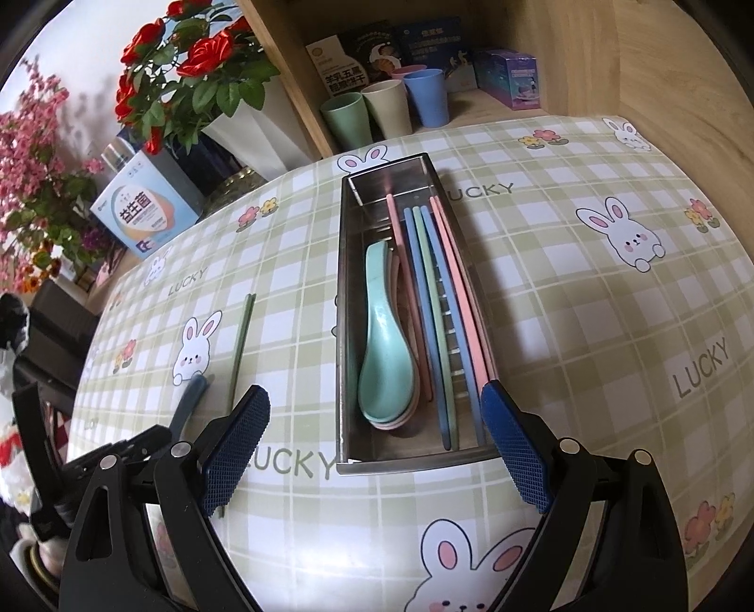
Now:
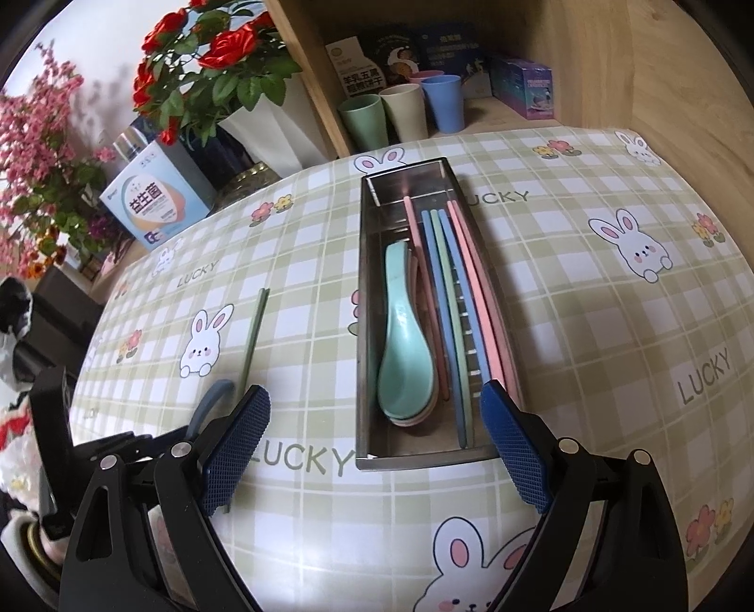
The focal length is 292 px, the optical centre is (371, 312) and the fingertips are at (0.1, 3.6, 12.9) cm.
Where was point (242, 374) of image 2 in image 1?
[230, 380]
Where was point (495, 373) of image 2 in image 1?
[480, 372]
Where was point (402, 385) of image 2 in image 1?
[383, 388]
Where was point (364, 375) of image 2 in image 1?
[343, 379]
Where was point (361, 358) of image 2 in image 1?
[340, 362]
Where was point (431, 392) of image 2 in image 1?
[412, 394]
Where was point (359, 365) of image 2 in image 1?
[338, 368]
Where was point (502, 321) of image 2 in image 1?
[482, 319]
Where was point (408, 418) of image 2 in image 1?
[390, 421]
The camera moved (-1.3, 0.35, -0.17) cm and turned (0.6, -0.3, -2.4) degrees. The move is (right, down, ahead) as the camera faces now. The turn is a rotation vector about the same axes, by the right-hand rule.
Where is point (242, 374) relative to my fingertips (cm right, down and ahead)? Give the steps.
Same point in image 1: (230, 380)
Lens distortion: too large to triangulate
Estimated depth: about 25.1 cm
Right of the camera: about -12.2 cm
Down from the camera: about 5.8 cm
Offset = (right, down, depth) - fingertips = (-12.2, 5.8, 25.1) - (0.1, 3.6, 12.9) = (-12.3, 2.2, 12.2) cm
Would closing now pinch that exact spot? no
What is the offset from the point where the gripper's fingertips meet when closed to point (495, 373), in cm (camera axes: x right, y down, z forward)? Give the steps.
Same point in image 1: (480, 372)
Lens distortion: too large to triangulate
Estimated depth: about 17.7 cm
Right of the camera: about 8.2 cm
Down from the camera: about 4.0 cm
Offset = (right, down, depth) - fingertips = (8.2, 4.0, 17.7) - (0.1, 3.6, 12.9) = (8.1, 0.4, 4.8) cm
Would closing now pinch that exact spot? no
